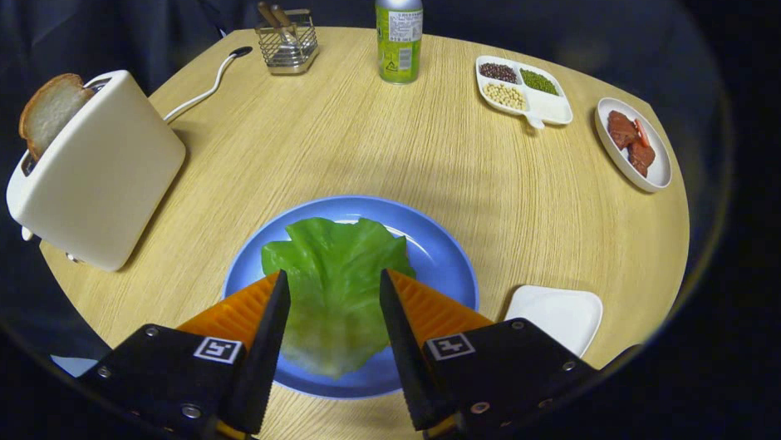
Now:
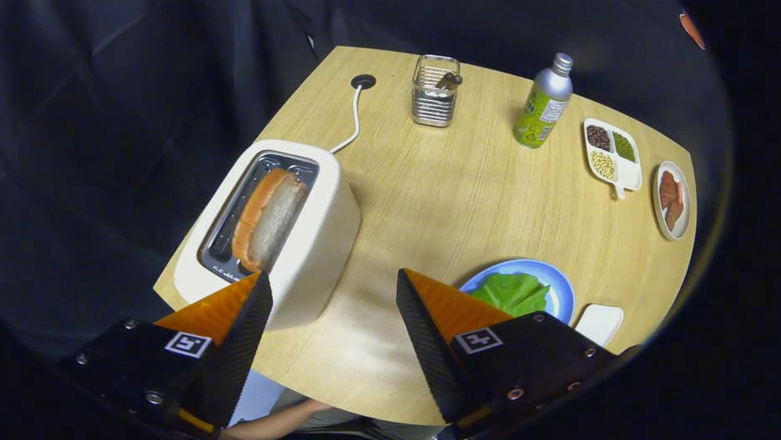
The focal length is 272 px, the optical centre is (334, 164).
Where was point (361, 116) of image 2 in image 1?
[223, 76]
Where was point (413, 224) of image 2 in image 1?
[235, 165]
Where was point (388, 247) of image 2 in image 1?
[204, 190]
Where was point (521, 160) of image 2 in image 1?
[383, 94]
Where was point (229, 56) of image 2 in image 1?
[146, 48]
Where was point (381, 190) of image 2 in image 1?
[216, 135]
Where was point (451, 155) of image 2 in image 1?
[297, 98]
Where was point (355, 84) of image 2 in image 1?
[232, 54]
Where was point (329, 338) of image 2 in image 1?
[137, 290]
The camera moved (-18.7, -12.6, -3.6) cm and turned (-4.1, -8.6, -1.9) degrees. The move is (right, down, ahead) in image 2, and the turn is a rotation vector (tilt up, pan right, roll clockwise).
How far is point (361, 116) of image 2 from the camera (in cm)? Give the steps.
Match in image 1: (223, 76)
Lens distortion: too large to triangulate
Depth by eye ≈ 52.7 cm
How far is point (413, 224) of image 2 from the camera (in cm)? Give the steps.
Match in image 1: (235, 165)
Lens distortion: too large to triangulate
Depth by eye ≈ 37.4 cm
